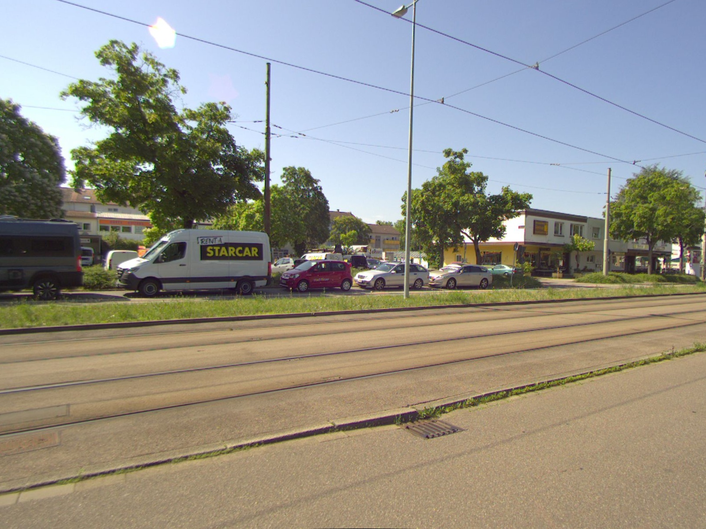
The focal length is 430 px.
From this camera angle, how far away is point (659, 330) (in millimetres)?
9729

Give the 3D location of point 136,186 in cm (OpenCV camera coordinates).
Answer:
(-1040, -360, 2121)

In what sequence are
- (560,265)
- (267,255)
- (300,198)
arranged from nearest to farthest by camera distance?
(267,255)
(560,265)
(300,198)

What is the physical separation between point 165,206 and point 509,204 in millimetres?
23178

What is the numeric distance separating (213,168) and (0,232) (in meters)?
7.72

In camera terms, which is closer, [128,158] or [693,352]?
[693,352]

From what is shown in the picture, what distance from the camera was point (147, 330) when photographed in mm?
8395

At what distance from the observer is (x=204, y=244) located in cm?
1761

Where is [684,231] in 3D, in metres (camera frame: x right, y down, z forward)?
(35.62, -3.38, 45.61)

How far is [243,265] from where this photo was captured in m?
18.5

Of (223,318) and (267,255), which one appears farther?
(267,255)

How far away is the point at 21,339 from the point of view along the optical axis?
7.44 m

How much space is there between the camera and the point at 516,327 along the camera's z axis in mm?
9686

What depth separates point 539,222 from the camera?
45979 millimetres

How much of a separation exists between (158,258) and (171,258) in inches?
18.8

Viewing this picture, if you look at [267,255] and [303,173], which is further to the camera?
[303,173]

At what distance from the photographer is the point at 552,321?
10947 mm

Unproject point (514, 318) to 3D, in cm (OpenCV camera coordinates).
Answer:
(419, 135, 1113)

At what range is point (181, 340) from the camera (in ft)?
25.0

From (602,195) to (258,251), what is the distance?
3614 centimetres

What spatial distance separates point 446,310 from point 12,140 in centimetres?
3797

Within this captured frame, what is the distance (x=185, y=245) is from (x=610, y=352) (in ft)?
49.0

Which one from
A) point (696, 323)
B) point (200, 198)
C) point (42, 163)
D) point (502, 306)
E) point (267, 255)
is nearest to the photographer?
point (696, 323)
